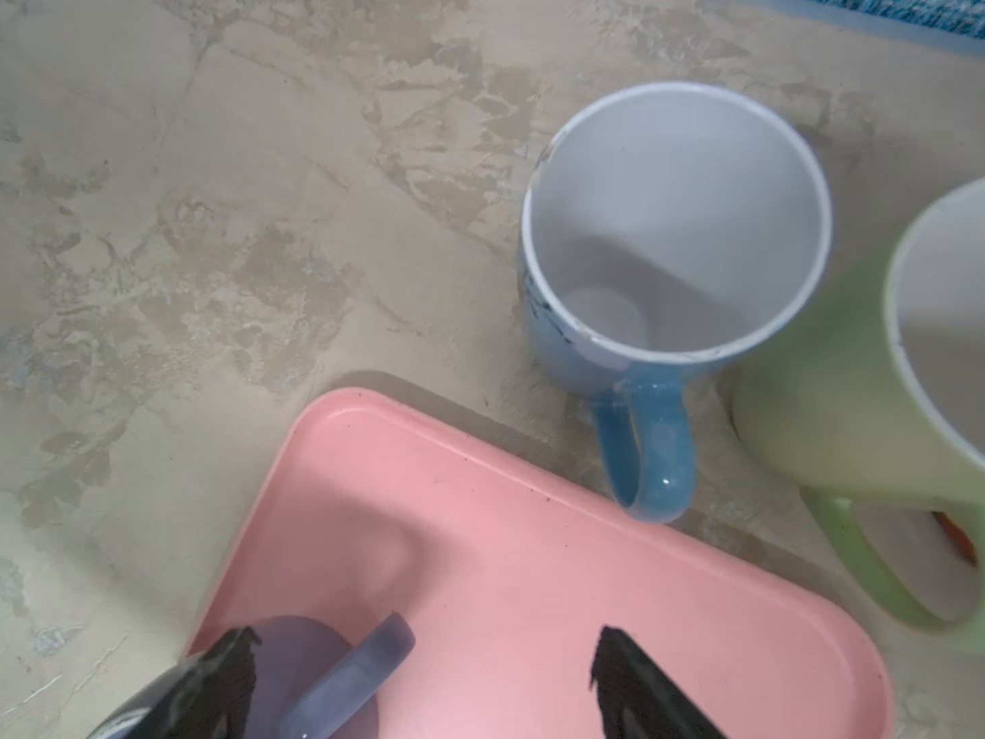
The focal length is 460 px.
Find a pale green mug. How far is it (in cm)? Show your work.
Location: (914, 394)
Endpoints: (907, 228), (907, 625)
Apparent size = 625 − 228 = 397 px
Actual size ≈ 10.6 cm
Distance = focal length × actual size ÷ apparent size = 460 × 10.6 ÷ 397 = 12.3 cm
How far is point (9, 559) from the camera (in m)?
0.249
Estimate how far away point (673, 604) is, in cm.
19.8
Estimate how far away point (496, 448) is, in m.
0.212
